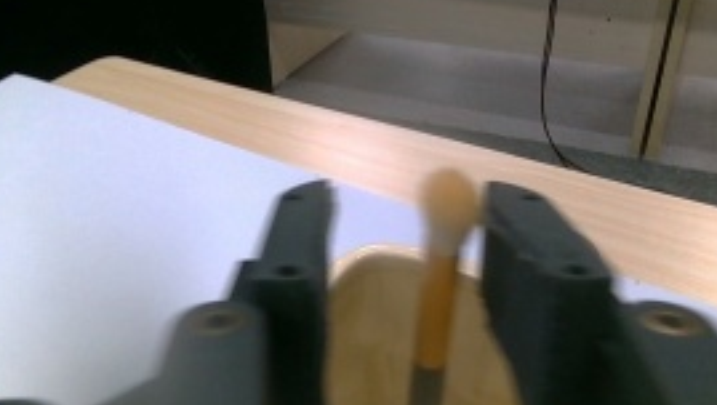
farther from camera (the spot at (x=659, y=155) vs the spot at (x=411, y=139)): the spot at (x=659, y=155)
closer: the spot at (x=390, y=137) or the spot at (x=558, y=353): the spot at (x=558, y=353)
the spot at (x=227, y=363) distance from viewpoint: 6 cm
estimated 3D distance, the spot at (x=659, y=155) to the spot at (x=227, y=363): 160 cm
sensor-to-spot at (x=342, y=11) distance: 166 cm
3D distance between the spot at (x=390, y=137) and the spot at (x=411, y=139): 2 cm
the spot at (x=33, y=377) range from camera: 28 cm
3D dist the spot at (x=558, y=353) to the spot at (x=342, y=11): 168 cm
